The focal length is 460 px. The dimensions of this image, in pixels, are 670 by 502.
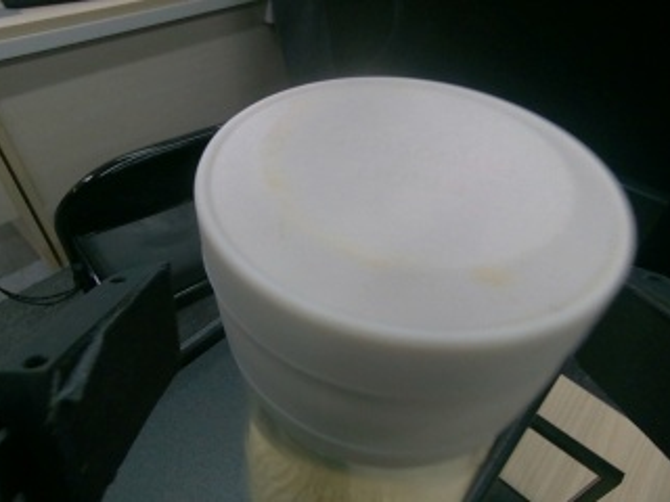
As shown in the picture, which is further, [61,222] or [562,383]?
[61,222]

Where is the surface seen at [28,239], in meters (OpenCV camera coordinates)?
(-1.063, -0.040, 1.560)

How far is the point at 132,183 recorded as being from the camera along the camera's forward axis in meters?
0.88

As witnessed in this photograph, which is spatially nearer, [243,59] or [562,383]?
[562,383]

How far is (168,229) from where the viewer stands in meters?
1.00

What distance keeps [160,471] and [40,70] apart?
139.4 centimetres

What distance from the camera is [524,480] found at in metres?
0.44

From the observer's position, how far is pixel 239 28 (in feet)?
5.67

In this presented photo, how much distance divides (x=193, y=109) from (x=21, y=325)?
0.96 m

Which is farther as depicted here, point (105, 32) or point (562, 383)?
point (105, 32)

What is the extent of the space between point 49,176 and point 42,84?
0.30m

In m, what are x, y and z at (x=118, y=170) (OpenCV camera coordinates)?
(-0.406, -0.151, 0.848)

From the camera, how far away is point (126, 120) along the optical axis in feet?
5.26

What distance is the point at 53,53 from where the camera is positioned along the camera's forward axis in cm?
135.4

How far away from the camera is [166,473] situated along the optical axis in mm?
424

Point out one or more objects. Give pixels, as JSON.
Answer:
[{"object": "jar", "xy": [413, 272]}, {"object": "black chair", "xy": [130, 210]}]

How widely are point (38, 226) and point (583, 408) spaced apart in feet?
5.56

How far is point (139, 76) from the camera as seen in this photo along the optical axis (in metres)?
1.56
